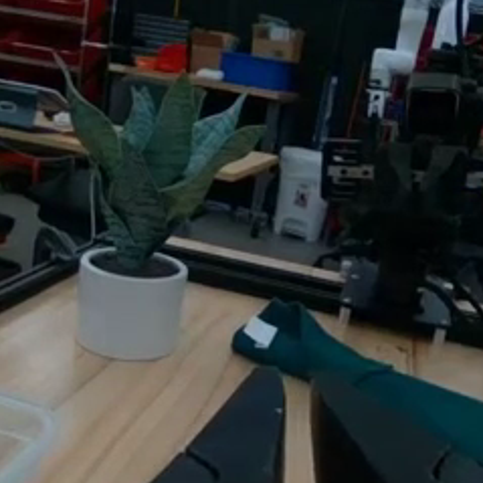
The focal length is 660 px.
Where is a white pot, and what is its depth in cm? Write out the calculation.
Location: (128, 306)
Opposite edges: (80, 300), (180, 311)
Size in pixels = sqrt((180 - 80)**2 + (311 - 300)**2) = 101 px
Real size ~ 8.9 cm
Depth = focal length * real size / size in pixels = 660 * 8.9 / 101 = 58.2 cm
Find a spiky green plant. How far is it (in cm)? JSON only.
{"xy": [160, 158], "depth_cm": 55.1}
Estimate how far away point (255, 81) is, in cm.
464.8
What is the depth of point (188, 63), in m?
4.729
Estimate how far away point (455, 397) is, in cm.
57.3
